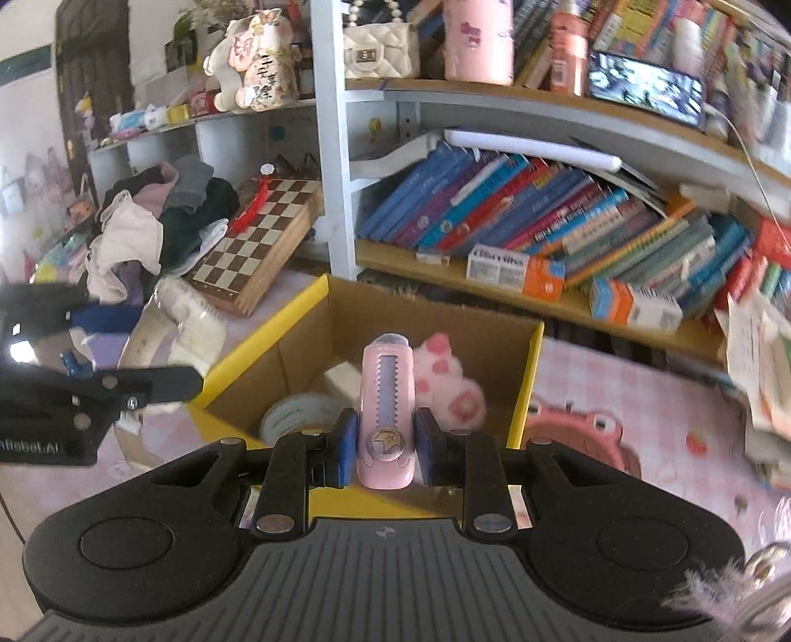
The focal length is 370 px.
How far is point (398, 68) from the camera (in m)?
0.405
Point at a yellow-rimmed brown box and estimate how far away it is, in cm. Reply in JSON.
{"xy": [330, 322], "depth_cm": 43.4}
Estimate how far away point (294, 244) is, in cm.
59.4
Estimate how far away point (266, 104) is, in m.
0.493
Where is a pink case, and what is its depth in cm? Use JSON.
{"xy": [385, 437], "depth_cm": 13.6}
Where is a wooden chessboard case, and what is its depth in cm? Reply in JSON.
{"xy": [237, 272], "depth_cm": 53.5}
